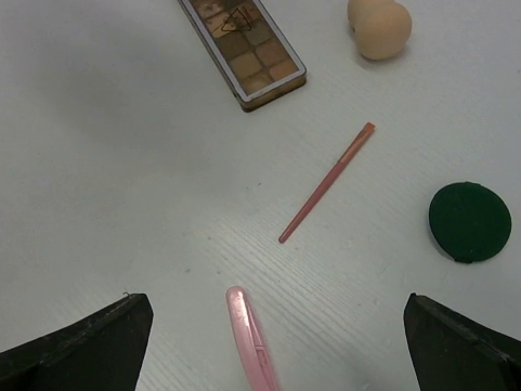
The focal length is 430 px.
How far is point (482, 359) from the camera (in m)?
0.090
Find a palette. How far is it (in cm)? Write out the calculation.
Position in the image: (258, 62)
Edges: (210, 52), (270, 16)
Size in pixels = sqrt((270 - 210)^2 + (52 - 16)^2) = 70 px
Real size: about 5.3 cm
Distance from the camera = focal length * real size / size in pixels = 430 * 5.3 / 70 = 32.6 cm
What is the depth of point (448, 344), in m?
0.109
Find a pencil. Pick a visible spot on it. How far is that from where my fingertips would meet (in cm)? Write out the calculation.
Where the fingertips would meet: pixel (274, 304), depth: about 14.9 cm
Pencil: pixel (368, 129), depth: about 29.0 cm
Forward = object depth - fingertip depth = 29.0 - 14.9 = 14.1 cm
Right of the fingertips: about 6.4 cm
Down from the fingertips: about -9.9 cm
Distance = sqrt(forward^2 + right^2 + down^2) = sqrt(14.1^2 + 6.4^2 + (-9.9)^2) = 18.4 cm
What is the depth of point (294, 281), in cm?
26.8
